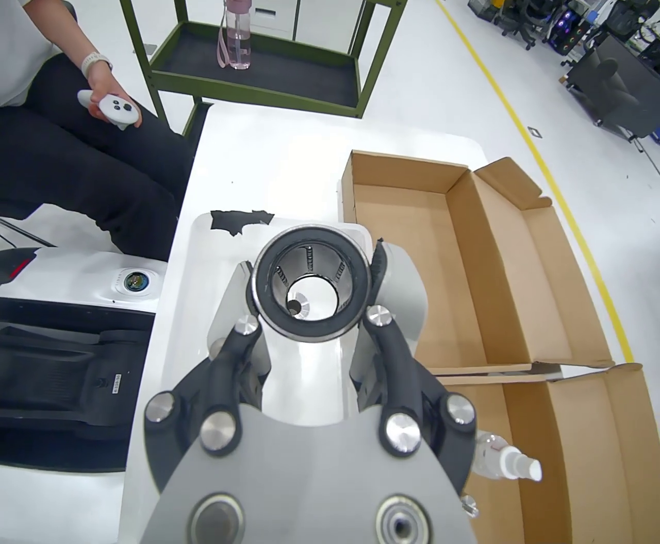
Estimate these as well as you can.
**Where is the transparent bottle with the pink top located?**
The transparent bottle with the pink top is standing on the green-framed shelf.

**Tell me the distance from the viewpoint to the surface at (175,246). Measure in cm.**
34.3

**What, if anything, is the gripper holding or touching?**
The gripper appears to be holding a hollow, round object with a dark rim and a metallic-looking interior.

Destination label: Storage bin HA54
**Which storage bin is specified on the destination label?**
The destination label specifies storage bin HA54.

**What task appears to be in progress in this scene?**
A robotic gripper appears to be handling an item at a white work surface, possibly to sort or pack it.

